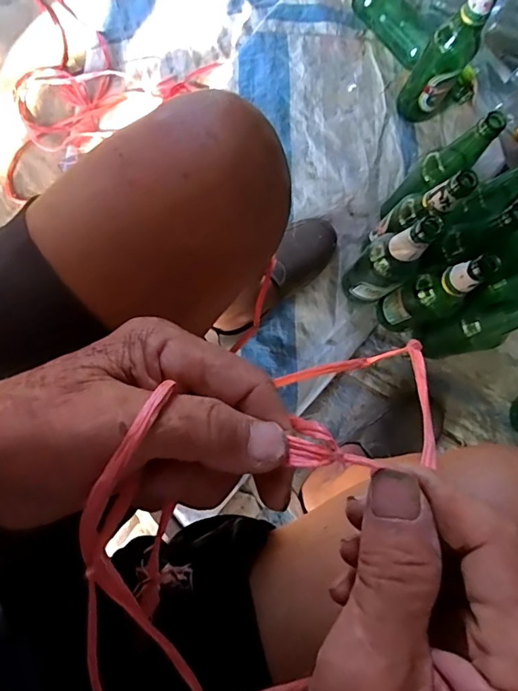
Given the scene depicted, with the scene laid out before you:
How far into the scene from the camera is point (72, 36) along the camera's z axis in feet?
2.741

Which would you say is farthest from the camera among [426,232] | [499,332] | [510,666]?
[499,332]

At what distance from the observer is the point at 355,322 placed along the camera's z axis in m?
0.783

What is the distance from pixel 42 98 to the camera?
0.808 meters

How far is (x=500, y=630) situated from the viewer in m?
0.144

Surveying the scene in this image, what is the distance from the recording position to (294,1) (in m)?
0.849

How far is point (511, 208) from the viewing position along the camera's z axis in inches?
21.75

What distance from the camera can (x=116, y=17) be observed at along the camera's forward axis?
0.841 meters

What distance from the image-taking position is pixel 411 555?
15.9 centimetres

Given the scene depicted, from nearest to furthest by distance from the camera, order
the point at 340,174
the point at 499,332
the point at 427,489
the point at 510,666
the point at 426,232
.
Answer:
the point at 510,666 < the point at 427,489 < the point at 426,232 < the point at 499,332 < the point at 340,174

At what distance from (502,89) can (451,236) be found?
0.431 metres

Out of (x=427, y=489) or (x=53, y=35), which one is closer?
(x=427, y=489)

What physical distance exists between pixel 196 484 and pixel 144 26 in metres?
0.939

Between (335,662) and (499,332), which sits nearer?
(335,662)

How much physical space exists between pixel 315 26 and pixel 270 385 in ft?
2.962

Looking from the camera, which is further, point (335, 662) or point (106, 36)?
point (106, 36)

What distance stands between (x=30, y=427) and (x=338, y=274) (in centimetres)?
68.4

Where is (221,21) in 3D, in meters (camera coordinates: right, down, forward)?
(-0.070, -0.607, 0.856)

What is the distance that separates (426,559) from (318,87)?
0.859m

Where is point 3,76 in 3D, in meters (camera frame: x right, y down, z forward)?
(-0.466, -0.489, 0.819)

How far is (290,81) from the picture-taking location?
82.2 centimetres

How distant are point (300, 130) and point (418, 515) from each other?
0.790 m

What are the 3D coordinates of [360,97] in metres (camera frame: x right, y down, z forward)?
(0.183, -0.449, 0.843)
